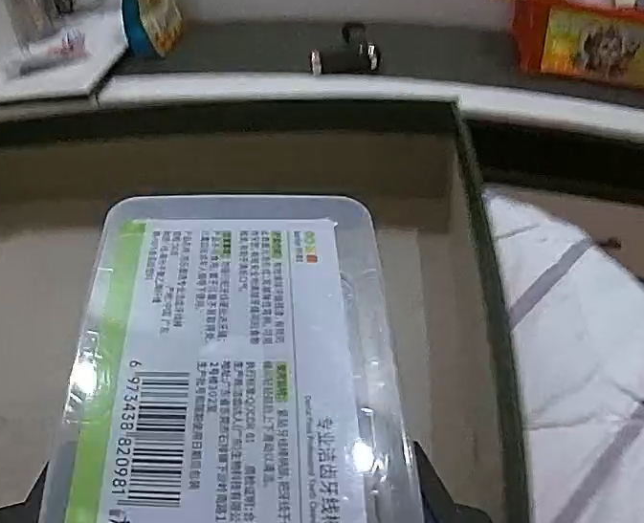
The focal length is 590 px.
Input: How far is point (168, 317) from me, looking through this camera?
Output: 10.1 cm
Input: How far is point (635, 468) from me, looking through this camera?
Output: 18.1 cm
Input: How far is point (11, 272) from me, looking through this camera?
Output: 26.1 cm
